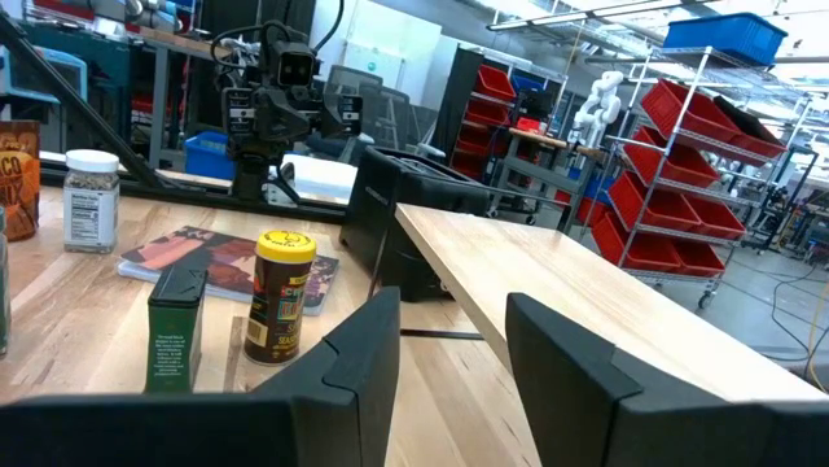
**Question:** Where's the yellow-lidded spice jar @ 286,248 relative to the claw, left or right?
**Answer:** Left.

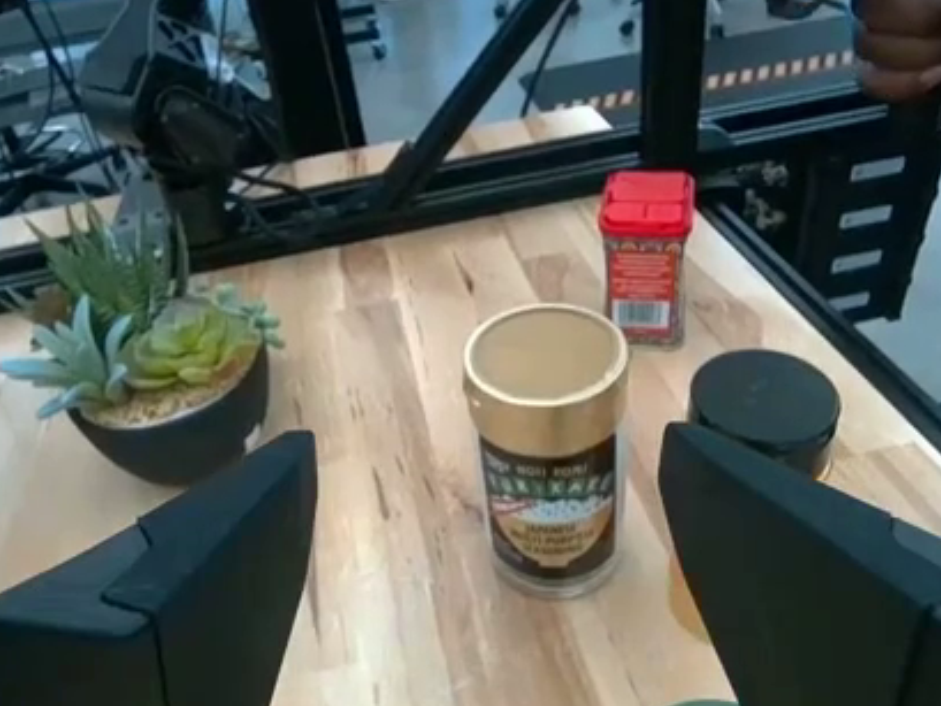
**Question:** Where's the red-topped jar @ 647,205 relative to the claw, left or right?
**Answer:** Right.

